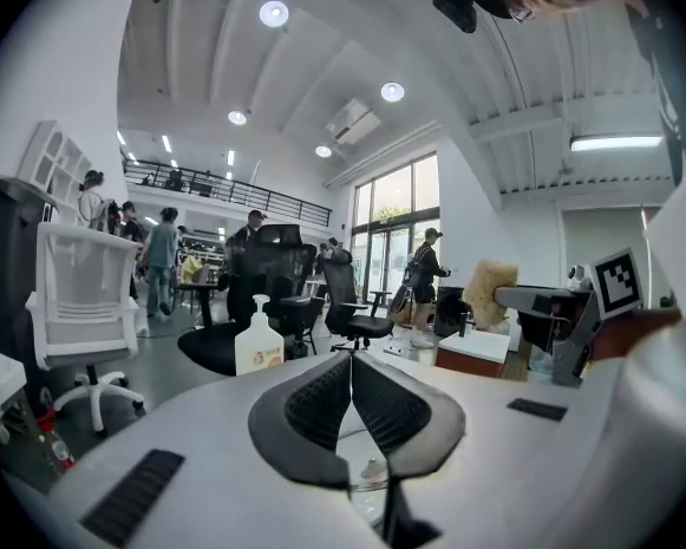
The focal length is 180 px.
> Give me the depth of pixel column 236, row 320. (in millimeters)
1061 mm.
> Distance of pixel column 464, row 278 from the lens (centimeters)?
300.1 cm.
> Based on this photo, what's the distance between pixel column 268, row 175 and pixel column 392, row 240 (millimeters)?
4259 mm.
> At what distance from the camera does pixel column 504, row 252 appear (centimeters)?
245.7 cm.
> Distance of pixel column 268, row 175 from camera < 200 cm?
No.
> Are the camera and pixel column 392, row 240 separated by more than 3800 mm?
Yes.
